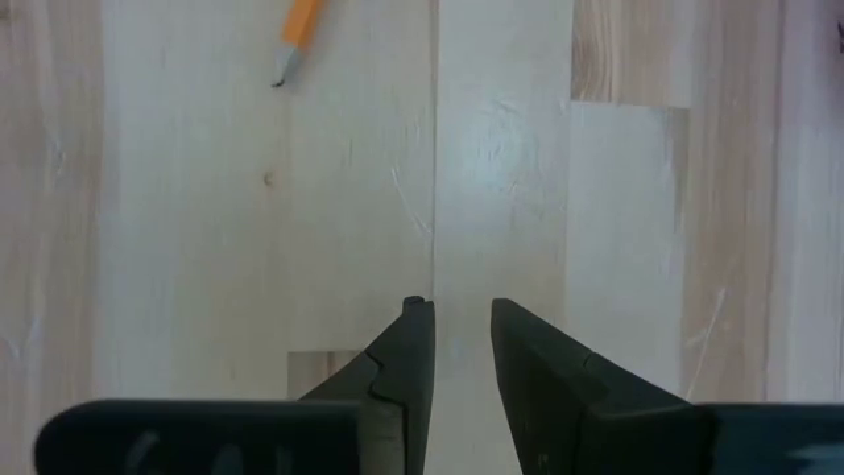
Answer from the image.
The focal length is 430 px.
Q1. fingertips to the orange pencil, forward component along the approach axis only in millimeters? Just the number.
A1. 40

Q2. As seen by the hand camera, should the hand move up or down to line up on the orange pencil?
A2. up

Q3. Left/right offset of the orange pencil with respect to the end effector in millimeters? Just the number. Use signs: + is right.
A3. -46

